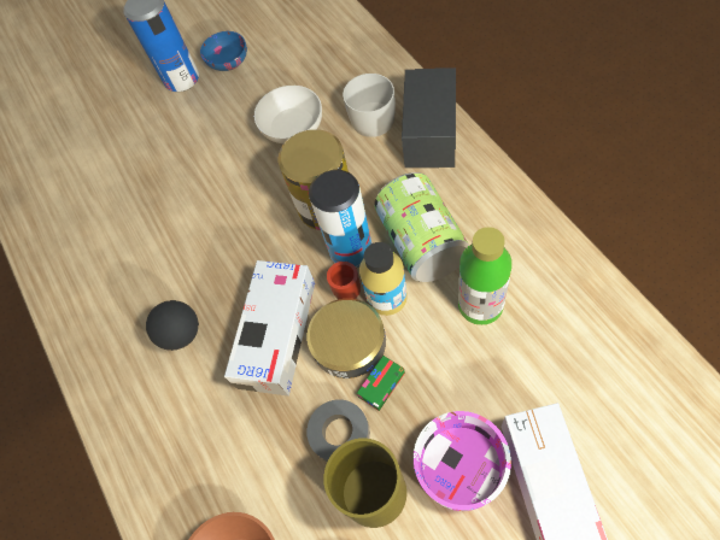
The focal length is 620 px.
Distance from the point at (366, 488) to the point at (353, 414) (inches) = 3.0
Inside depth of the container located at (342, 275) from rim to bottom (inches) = 1.2
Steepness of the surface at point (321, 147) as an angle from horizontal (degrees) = 0
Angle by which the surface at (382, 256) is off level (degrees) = 1
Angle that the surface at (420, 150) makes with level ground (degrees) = 90
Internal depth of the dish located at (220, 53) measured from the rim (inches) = 0.8
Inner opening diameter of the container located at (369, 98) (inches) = 2.5
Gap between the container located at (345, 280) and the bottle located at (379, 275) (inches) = 0.3
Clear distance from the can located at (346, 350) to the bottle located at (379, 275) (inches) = 0.2
